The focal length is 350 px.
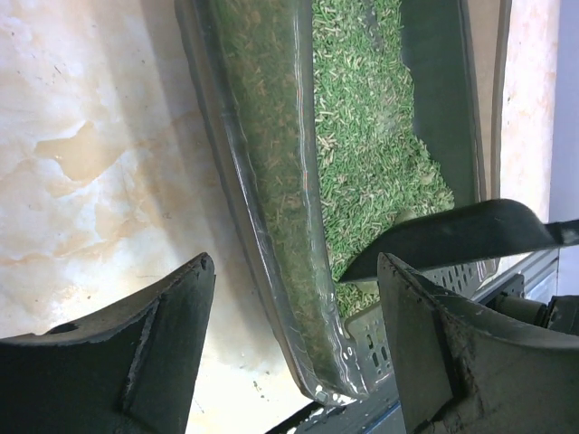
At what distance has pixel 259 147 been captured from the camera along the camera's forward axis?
0.179 meters

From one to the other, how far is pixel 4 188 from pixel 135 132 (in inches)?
2.80

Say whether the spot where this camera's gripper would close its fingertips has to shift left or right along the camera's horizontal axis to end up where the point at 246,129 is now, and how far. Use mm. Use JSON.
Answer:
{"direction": "left", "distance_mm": 25}

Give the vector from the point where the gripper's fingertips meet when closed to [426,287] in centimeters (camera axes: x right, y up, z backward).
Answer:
(3.9, -0.2, 4.3)

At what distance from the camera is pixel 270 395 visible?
0.975 ft

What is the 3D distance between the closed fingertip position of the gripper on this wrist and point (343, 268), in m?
0.158

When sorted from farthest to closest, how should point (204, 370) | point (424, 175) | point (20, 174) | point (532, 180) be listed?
point (532, 180) → point (424, 175) → point (204, 370) → point (20, 174)

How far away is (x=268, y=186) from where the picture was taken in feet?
0.607

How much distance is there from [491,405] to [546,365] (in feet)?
0.068

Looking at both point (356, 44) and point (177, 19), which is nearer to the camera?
point (177, 19)

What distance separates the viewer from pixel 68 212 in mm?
193

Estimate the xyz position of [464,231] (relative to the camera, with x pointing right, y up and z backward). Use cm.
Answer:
(8.3, -0.7, -17.0)

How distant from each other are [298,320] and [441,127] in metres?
0.250

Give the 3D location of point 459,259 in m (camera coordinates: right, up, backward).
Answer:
(0.080, -0.020, -0.170)

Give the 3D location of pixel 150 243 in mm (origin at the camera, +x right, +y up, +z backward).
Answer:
(-91, -16, -222)

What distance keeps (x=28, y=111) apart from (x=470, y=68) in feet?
1.071

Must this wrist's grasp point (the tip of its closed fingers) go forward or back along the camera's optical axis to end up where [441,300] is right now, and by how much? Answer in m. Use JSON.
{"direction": "back", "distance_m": 0.054}

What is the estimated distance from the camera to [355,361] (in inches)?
8.97

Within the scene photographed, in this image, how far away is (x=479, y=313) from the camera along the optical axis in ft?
0.284

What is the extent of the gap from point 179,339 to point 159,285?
0.057 ft

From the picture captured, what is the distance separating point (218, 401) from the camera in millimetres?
265

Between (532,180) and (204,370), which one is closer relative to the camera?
(204,370)

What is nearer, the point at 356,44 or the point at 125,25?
the point at 125,25

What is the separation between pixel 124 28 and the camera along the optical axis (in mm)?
200

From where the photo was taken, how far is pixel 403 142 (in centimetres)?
35.4

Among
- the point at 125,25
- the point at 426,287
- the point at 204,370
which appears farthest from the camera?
the point at 204,370

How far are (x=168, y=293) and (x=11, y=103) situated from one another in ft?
0.490
